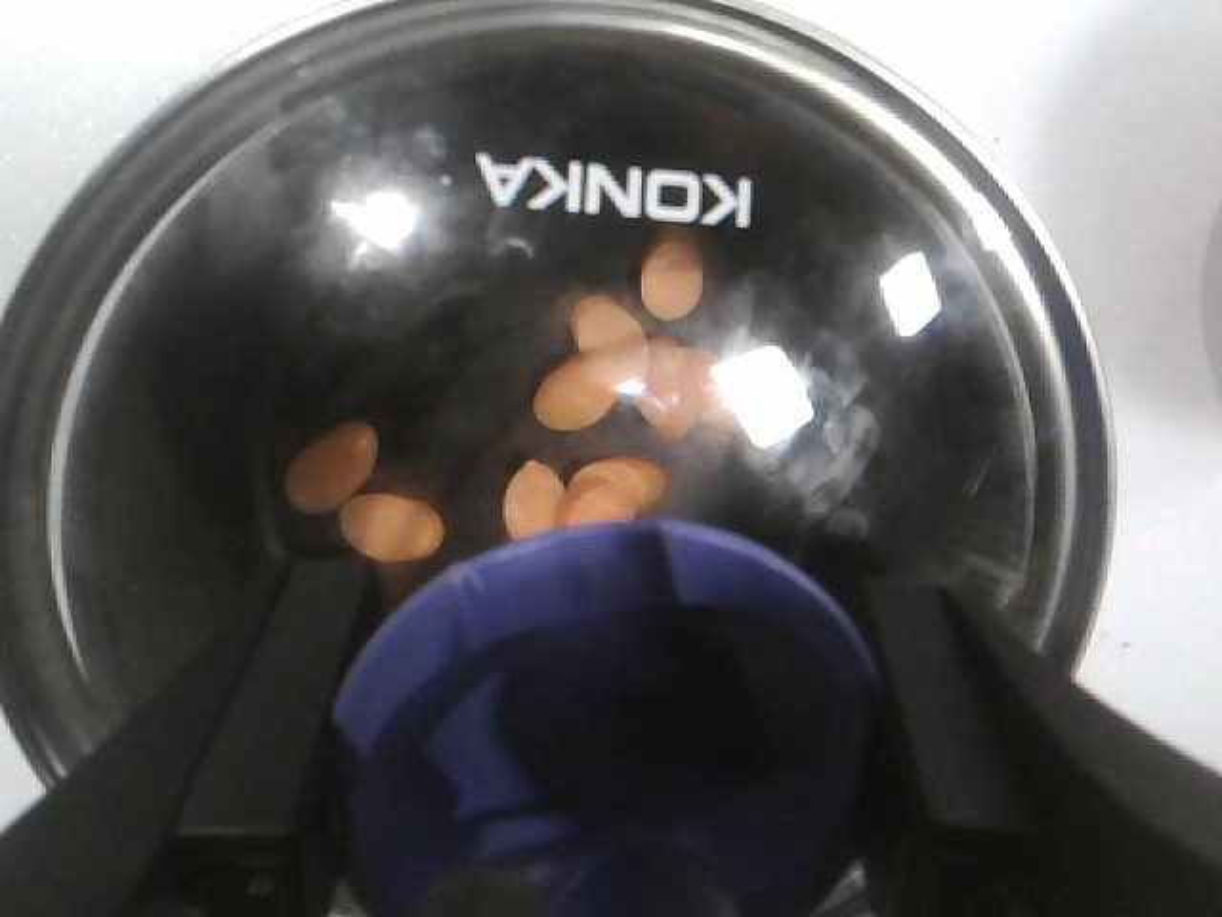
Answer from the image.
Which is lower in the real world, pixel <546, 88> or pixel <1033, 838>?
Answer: Pixel <546, 88>
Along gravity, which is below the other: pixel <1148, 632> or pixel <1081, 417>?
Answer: Pixel <1148, 632>
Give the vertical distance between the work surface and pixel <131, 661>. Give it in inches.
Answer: ~3.7 in
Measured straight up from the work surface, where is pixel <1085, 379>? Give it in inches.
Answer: ~4.0 in
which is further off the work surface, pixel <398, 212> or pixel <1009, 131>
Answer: Pixel <398, 212>
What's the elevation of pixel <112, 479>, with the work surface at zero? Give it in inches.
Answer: ~3.3 in
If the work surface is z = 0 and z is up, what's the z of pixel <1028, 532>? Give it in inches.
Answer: ~3.9 in
